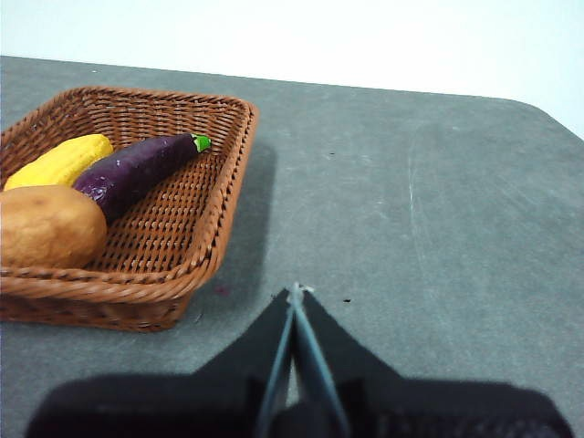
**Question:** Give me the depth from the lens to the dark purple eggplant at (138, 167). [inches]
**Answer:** about 13.0 in

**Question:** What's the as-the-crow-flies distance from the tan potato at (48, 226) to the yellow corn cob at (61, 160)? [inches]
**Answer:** about 4.0 in

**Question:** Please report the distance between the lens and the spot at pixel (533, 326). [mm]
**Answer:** about 292 mm

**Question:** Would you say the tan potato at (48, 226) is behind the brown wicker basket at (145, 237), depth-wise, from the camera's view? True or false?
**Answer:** false

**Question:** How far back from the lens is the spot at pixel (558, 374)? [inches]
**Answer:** about 10.2 in

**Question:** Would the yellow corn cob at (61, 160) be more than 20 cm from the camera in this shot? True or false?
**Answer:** true

